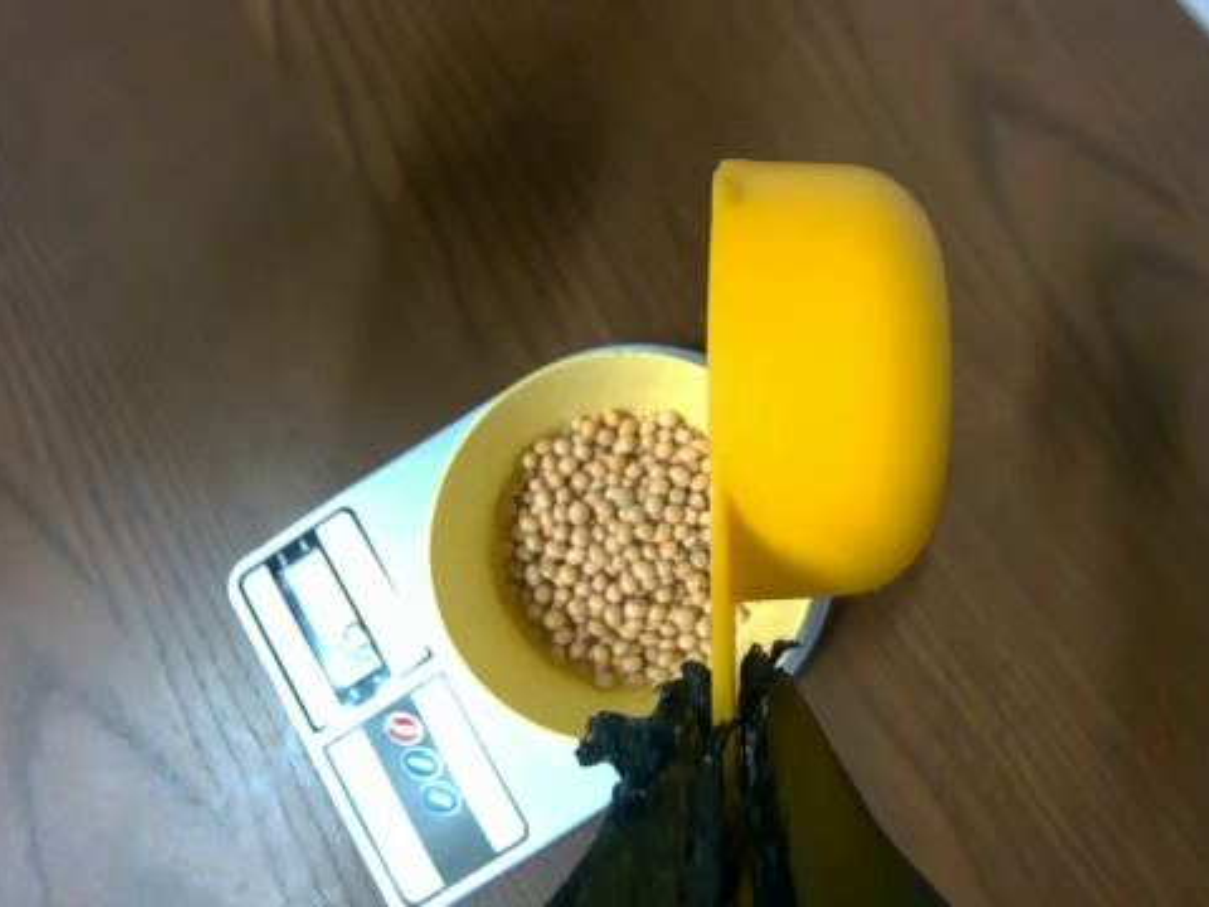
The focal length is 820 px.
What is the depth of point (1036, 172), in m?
0.355
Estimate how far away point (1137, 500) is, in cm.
33.1
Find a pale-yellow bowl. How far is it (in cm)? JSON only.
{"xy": [630, 379], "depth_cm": 26.9}
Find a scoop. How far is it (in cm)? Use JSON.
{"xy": [827, 293], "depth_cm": 9.5}
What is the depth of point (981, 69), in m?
0.364
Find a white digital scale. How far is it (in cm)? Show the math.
Pixel: (457, 784)
Edges: (348, 489), (533, 850)
Apparent size = √((533 − 348)² + (850 − 489)²) = 406 px
Real size ≈ 15.1 cm
Depth = focal length × real size / apparent size = 820 × 15.1 / 406 = 30.5 cm
